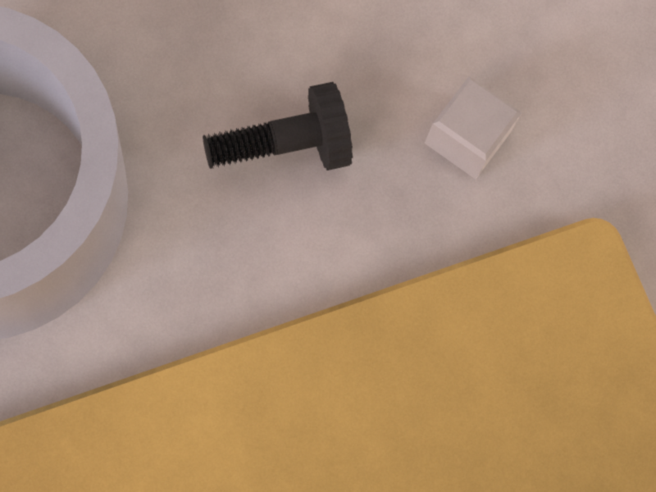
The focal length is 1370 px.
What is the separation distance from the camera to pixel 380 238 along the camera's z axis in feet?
1.53

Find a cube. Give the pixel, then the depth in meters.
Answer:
(472, 127), 0.457 meters

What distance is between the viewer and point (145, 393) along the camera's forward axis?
0.43 m

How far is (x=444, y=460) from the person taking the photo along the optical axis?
1.428 ft

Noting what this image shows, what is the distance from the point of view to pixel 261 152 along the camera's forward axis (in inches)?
17.97

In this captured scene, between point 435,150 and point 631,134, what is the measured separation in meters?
0.07

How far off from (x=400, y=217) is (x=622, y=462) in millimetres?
109

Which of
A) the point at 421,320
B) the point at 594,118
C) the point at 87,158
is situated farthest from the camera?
the point at 594,118

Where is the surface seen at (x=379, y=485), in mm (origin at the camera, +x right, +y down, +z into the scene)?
(16, 75, 431)

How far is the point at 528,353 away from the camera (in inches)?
17.60

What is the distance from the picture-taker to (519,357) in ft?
1.46

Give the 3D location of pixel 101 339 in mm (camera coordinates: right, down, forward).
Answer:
(-74, 30, 450)

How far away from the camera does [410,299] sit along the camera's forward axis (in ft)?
1.47

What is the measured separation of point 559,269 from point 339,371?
8.2 centimetres

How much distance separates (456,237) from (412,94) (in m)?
0.05

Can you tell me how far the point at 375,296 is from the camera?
44.8cm

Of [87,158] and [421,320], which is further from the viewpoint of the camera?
[421,320]
